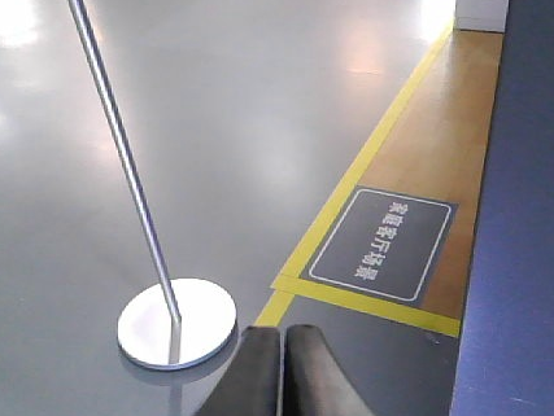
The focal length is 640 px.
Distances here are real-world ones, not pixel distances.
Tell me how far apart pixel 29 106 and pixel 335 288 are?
164.4 cm

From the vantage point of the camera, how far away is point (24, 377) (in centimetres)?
144.6

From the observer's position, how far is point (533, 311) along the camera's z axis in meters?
0.57

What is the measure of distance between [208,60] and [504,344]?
97.07 inches

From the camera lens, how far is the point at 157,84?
8.863 feet

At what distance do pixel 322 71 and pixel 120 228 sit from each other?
47.35 inches

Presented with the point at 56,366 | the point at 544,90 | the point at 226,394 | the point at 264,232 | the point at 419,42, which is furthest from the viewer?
the point at 419,42

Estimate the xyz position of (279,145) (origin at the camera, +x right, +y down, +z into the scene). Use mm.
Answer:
(10, -215, 2204)

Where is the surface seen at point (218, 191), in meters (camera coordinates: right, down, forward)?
(-0.181, -0.053, 2.005)

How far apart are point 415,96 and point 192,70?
3.228 feet

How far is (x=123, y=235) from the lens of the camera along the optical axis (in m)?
1.85

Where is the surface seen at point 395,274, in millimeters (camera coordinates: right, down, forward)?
(300, 168, 1620)

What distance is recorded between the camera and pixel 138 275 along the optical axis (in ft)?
5.57

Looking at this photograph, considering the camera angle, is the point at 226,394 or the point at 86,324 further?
the point at 86,324

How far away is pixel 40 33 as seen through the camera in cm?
331.4

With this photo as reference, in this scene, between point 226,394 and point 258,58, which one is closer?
point 226,394

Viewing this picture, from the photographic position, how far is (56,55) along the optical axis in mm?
3051

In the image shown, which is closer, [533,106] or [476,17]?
[533,106]

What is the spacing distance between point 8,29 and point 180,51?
1.04 m

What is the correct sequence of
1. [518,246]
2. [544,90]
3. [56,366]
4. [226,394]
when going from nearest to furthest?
1. [226,394]
2. [544,90]
3. [518,246]
4. [56,366]

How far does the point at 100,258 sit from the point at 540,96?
1491 millimetres

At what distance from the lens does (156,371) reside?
1429 mm

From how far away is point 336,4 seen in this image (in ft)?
11.00
